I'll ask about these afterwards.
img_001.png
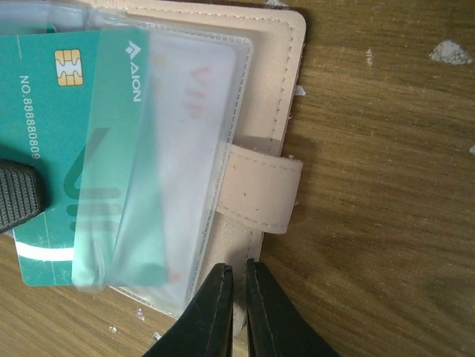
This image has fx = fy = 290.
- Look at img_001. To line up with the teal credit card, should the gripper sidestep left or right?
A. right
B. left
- B.
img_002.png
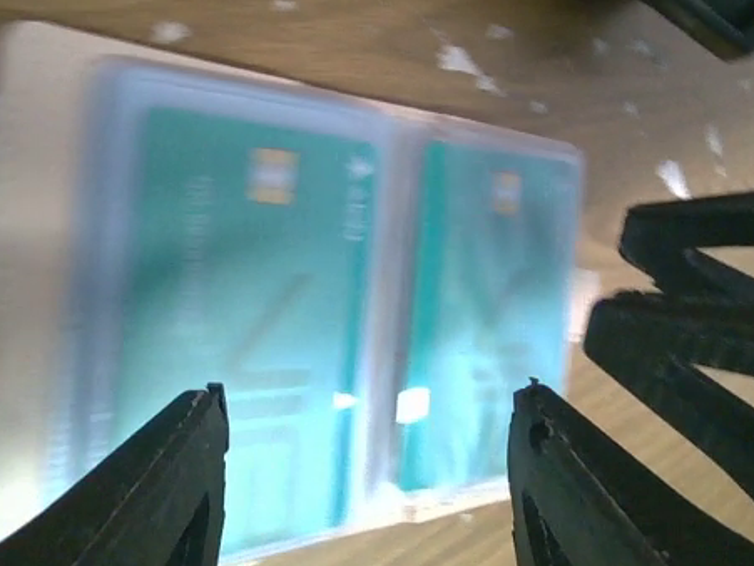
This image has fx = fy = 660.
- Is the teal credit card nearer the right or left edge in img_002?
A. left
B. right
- B.
